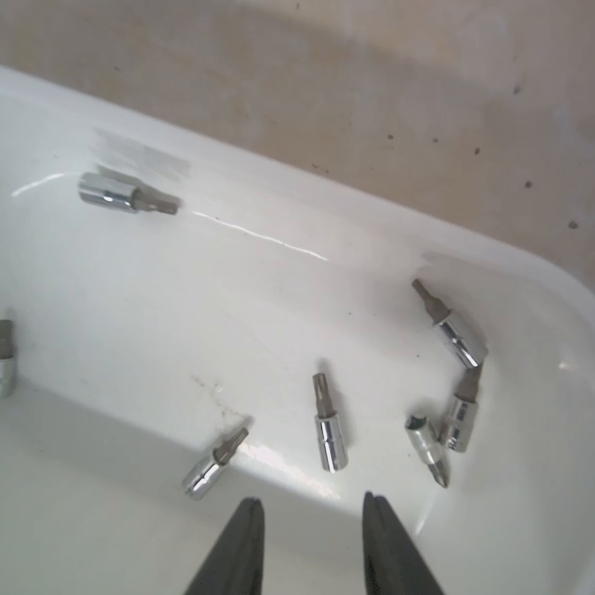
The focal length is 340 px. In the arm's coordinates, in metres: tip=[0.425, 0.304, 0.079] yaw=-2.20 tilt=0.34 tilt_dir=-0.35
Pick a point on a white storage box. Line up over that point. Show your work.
White storage box: pixel (149, 300)
Where the gripper would land: (329, 406)
Gap right in the image ≈ -0.081 m
Gap up in the image ≈ 0.043 m
Image right, in the arm's axes = (cos(yaw), sin(yaw)) = (cos(-2.20), sin(-2.20)) = (-0.589, -0.808)
Image up, in the arm's axes = (-sin(yaw), cos(yaw)) = (0.808, -0.589)
Move = gap right * image right + gap up * image up = -0.081 * (-0.589, -0.808) + 0.043 * (0.808, -0.589) = (0.082, 0.040) m
Goal = tip + move = (0.425, 0.304) + (0.082, 0.040) = (0.507, 0.344) m
Length of the move = sqrt(0.082^2 + 0.040^2) = 0.091 m
Already lined up (within 0.02 m)? 0.091 >= 0.02, so no
